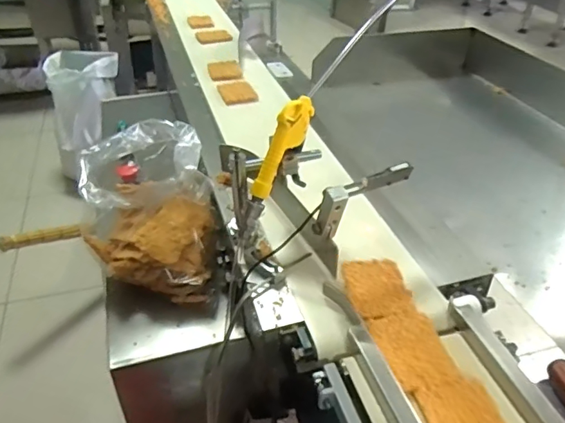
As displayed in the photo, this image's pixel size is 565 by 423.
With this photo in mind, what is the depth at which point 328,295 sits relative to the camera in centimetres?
56.2

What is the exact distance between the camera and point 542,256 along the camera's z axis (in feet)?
2.10

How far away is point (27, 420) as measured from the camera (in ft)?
3.91

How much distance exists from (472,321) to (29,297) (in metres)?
1.38

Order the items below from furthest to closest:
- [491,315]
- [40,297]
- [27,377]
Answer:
[40,297] → [27,377] → [491,315]

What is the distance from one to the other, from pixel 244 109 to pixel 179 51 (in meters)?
0.40

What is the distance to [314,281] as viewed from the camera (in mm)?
591

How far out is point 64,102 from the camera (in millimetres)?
1788

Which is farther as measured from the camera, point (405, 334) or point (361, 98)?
point (361, 98)

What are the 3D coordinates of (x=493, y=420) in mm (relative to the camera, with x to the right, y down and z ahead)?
(186, 184, 440)

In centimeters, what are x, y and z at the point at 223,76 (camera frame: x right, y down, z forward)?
(-12.9, -29.8, 109.8)

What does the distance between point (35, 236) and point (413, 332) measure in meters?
1.07

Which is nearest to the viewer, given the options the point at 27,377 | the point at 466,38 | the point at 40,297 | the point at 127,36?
the point at 466,38

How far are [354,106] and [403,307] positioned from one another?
0.59 meters

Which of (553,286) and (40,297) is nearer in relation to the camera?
(553,286)

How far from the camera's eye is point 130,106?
1.29 meters

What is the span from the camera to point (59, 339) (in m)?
1.36

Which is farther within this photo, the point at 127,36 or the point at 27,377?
the point at 127,36

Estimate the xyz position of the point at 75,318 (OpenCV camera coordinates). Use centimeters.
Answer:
(-59.1, 30.6, 142.5)

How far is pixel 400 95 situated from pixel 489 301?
2.029 feet

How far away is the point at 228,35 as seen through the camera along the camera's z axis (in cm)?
132.0

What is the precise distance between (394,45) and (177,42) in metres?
0.55

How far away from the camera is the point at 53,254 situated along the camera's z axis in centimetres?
151.1
